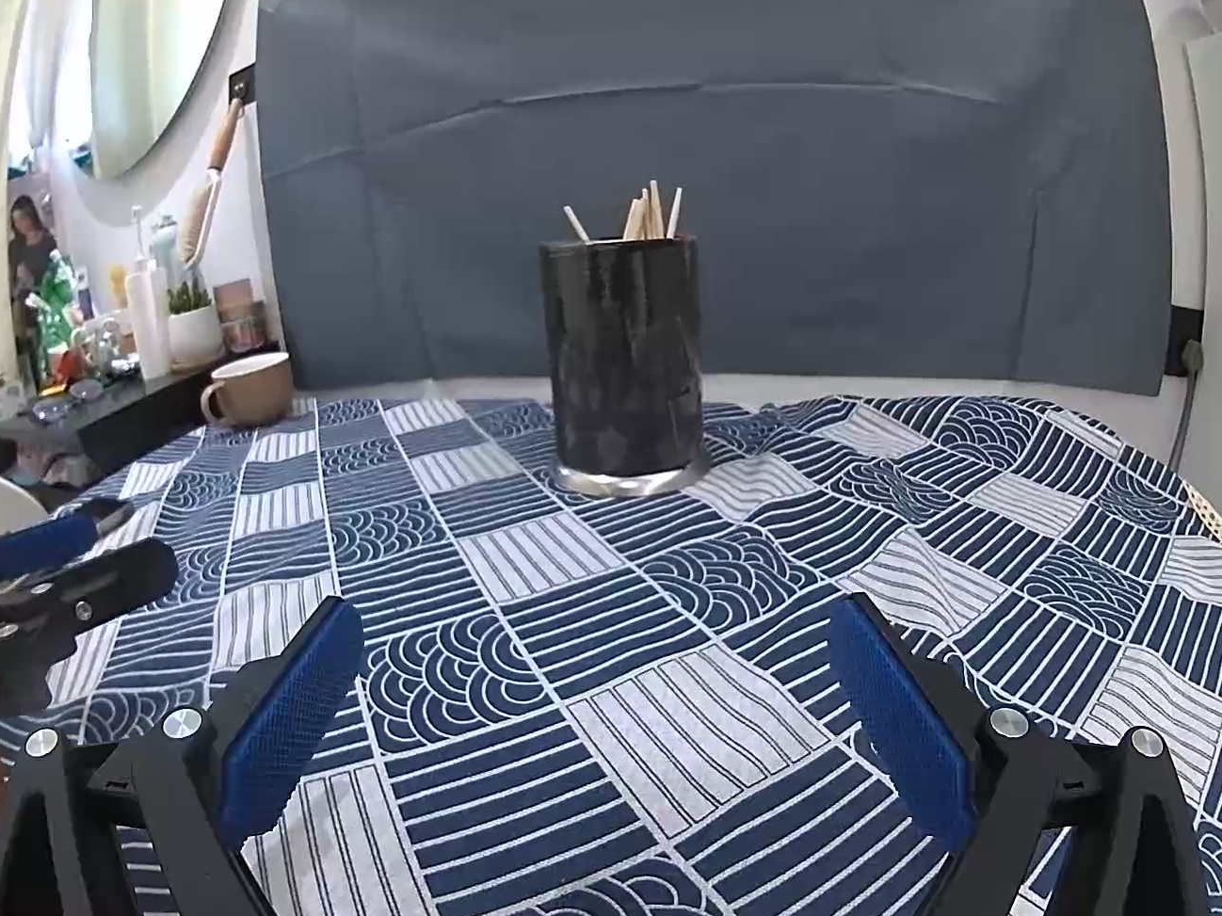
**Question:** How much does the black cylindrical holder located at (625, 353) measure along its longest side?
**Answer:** roughly 162 millimeters

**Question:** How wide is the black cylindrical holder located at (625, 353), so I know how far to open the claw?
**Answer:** roughly 100 millimeters

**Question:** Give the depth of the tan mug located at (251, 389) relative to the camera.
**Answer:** roughly 566 millimeters

